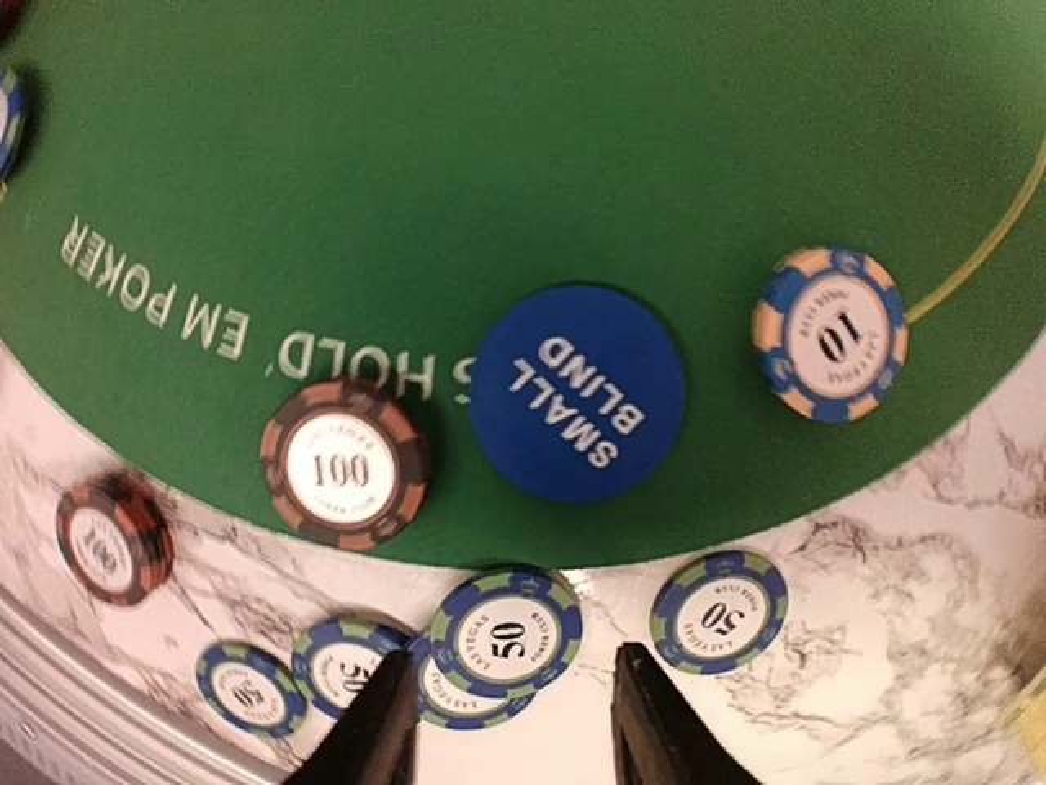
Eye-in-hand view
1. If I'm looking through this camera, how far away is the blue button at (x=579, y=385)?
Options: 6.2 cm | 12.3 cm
12.3 cm
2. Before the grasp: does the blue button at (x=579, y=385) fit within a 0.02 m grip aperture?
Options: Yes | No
No
